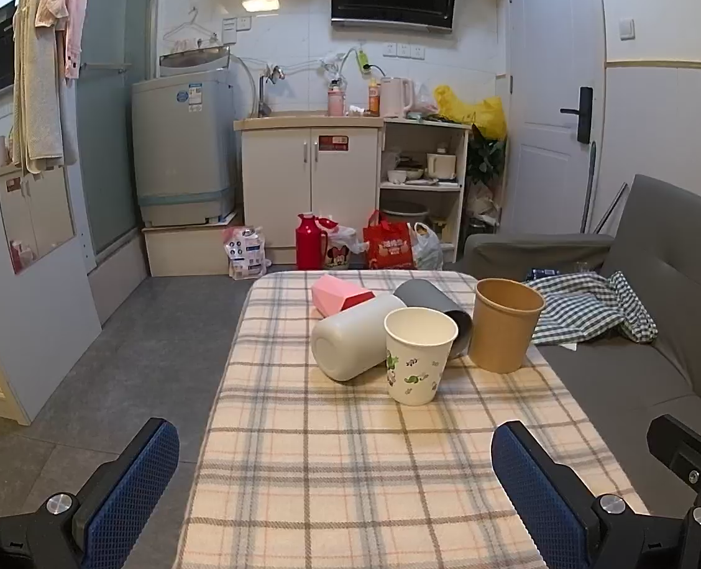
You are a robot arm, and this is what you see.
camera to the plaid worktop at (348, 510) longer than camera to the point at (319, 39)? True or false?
false

